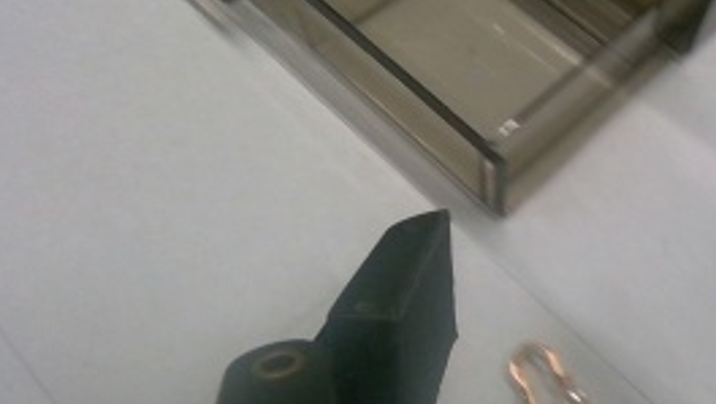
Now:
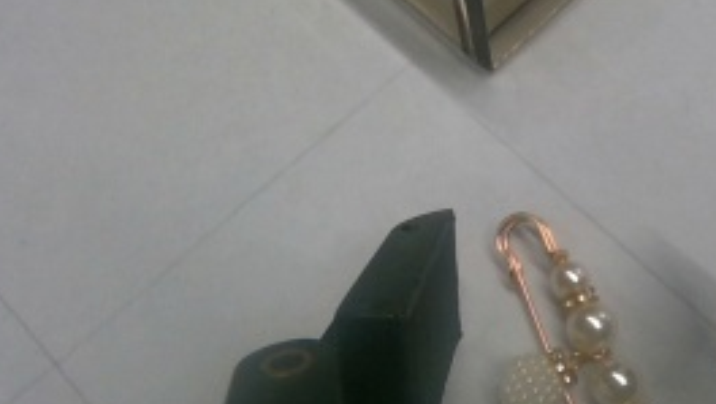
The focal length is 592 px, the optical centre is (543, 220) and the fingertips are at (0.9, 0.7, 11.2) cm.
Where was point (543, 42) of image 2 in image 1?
[546, 193]
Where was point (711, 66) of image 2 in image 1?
[685, 215]
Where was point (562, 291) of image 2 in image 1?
out of view
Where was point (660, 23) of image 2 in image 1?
[643, 178]
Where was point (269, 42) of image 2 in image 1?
[313, 186]
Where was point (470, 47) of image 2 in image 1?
[489, 197]
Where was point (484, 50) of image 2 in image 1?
[501, 199]
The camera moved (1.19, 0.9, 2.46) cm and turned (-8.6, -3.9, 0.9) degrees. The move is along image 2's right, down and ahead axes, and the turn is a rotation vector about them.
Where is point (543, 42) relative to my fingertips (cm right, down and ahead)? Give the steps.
Match in image 1: (546, 193)
Lens distortion: small
With the camera's turn undone = (546, 193) rotated by (8.6, 3.9, -0.9) degrees = (586, 102)
Shift in y = 102 - 42 = 60 px
Pixels from centre = 102 - 220 = -118 px
Depth = (focal length × move down - pixels from centre × move ahead) / shift = (592 × 0.9 - (-118) × 2.46) / 60 = (532.8 - (-290.28)) / 60 = 823.08 / 60 = 13.7 cm
Right of the camera = (x - centre x) × depth / focal length = (543 - 543) × 13.7 / 592 = 0.0 cm
Down from the camera = (y - centre y) × depth / focal length = (42 - 220) × 13.7 / 592 = -4.1 cm
Offset = (right, down, depth) - fingertips = (0.0, -4.1, 13.7) - (0.9, 0.7, 11.2) = (-0.9, -4.8, 2.5) cm
Between the fingers? no
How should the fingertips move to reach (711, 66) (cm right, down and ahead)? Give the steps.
Match in image 1: (685, 215)
Lens distortion: small
With the camera's turn undone = (685, 215) rotated by (8.6, 3.9, -0.9) degrees = (730, 122)
Shift in y = 122 - 66 = 56 px
Pixels from centre = 122 - 220 = -98 px
Depth = (focal length × move down - pixels from centre × move ahead) / shift = (592 × 0.9 - (-98) × 2.46) / 56 = (532.8 - (-241.08)) / 56 = 773.88 / 56 = 13.8 cm
Right of the camera = (x - centre x) × depth / focal length = (711 - 543) × 13.8 / 592 = 3.9 cm
Down from the camera = (y - centre y) × depth / focal length = (66 - 220) × 13.8 / 592 = -3.6 cm
Offset = (right, down, depth) - fingertips = (3.9, -3.6, 13.8) - (0.9, 0.7, 11.2) = (3.0, -4.3, 2.6) cm
Between the fingers? no
